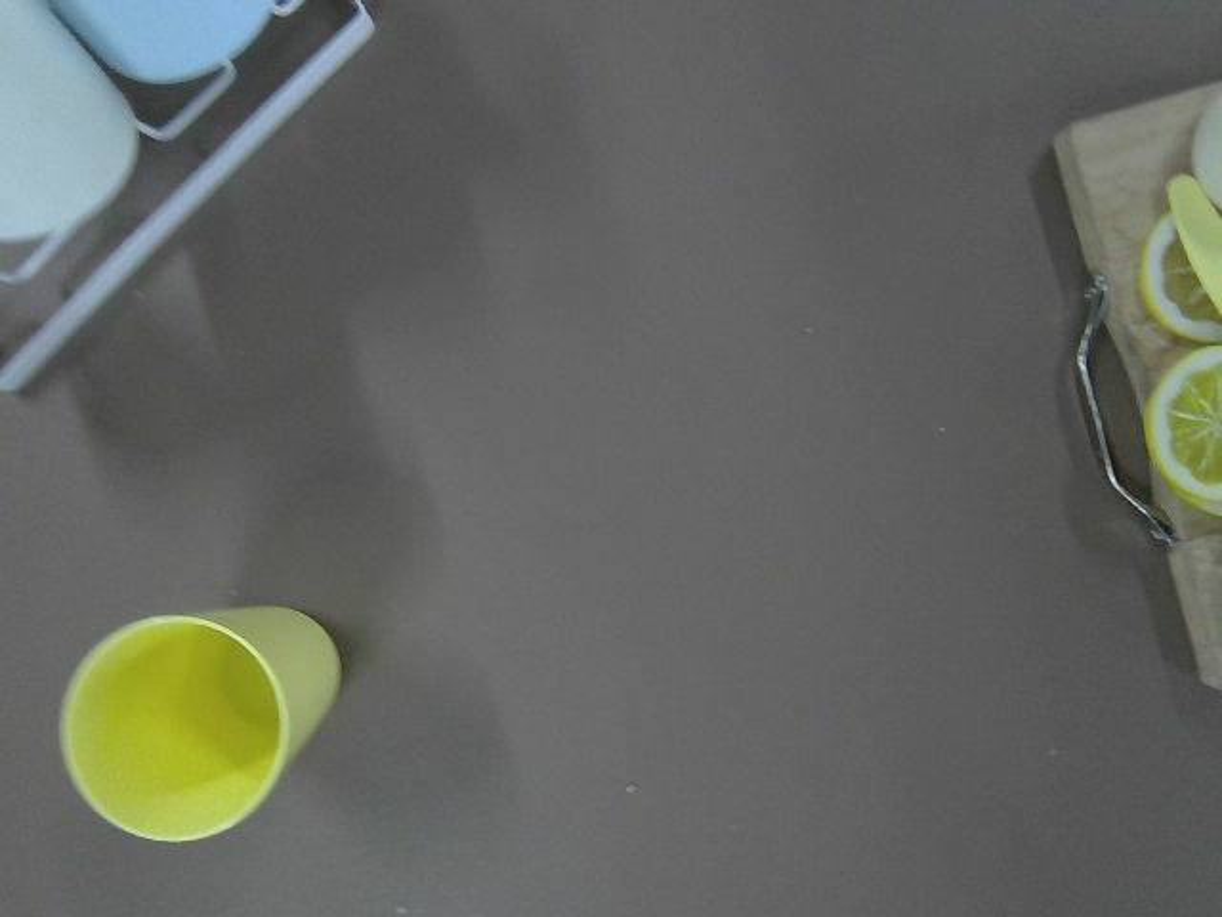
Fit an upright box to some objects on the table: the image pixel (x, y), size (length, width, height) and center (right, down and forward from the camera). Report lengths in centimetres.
yellow cup: [174, 726], [7.5, 7.3, 8.3], [-14.6, 9.3, 34.0] cm

